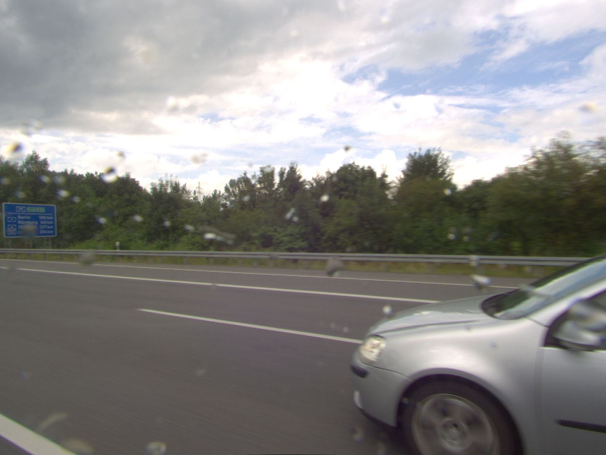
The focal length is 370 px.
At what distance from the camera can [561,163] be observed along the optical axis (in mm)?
21511

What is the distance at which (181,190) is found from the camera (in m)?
40.3

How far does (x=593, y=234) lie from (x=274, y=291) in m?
20.1

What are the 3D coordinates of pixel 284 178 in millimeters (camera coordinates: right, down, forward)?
(-2504, -6242, 49254)

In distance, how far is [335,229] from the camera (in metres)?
29.0

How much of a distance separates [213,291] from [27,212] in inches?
1310

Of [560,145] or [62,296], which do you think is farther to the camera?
[560,145]

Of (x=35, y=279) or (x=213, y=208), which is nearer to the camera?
(x=35, y=279)

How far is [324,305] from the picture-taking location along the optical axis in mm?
8388

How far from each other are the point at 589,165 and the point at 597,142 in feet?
4.00

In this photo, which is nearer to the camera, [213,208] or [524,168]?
[524,168]

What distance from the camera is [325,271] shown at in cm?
1746

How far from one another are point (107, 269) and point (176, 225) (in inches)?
776

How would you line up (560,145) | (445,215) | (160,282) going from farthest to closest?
(445,215) → (560,145) → (160,282)

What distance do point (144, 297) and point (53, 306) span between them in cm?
203

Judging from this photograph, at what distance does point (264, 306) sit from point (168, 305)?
2217 mm

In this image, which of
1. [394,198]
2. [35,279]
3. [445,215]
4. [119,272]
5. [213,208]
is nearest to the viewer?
[35,279]

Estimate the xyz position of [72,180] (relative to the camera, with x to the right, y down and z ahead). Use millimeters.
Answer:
(-37825, -7469, 59861)

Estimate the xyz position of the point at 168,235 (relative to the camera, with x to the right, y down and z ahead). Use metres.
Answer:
(-14.37, 0.82, 39.18)

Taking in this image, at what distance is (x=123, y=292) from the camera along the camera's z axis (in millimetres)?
10560

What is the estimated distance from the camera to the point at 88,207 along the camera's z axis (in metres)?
47.2

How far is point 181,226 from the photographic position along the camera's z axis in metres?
37.5

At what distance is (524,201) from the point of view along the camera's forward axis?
22625mm
